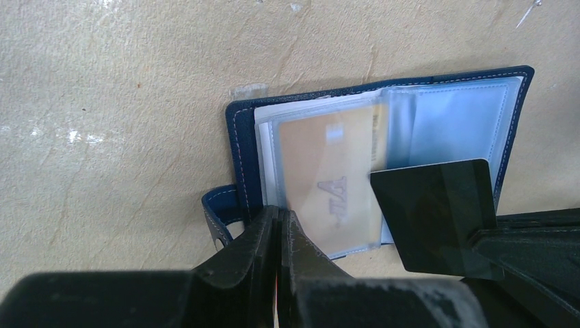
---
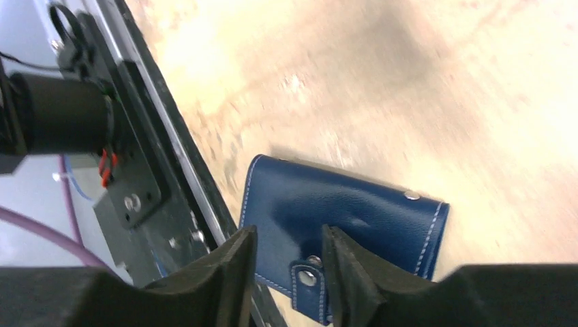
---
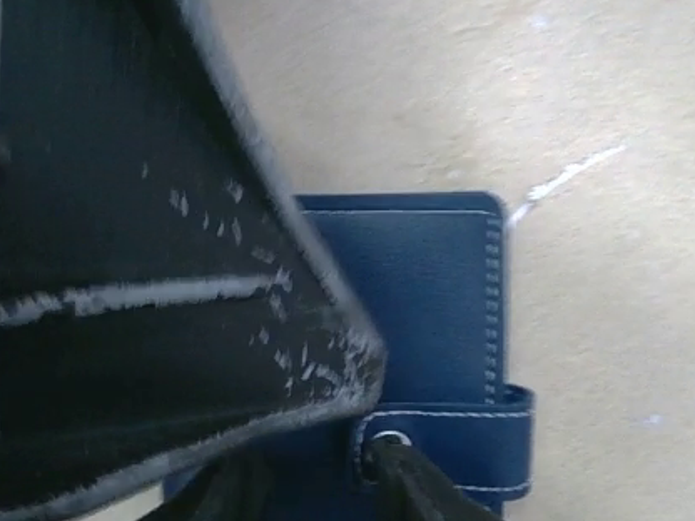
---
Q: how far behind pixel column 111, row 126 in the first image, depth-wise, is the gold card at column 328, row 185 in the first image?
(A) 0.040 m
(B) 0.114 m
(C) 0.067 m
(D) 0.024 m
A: (A) 0.040 m
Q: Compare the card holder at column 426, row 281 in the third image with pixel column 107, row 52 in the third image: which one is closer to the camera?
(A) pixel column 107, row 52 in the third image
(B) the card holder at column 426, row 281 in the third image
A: (A) pixel column 107, row 52 in the third image
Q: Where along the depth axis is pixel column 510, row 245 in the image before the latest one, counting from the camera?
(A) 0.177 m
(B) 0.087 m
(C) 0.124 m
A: (C) 0.124 m
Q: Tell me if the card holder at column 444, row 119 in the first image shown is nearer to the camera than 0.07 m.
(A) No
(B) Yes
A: (A) No
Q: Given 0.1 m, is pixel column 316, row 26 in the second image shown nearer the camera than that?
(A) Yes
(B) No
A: (B) No
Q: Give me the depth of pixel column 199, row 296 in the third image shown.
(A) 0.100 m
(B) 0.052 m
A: (A) 0.100 m
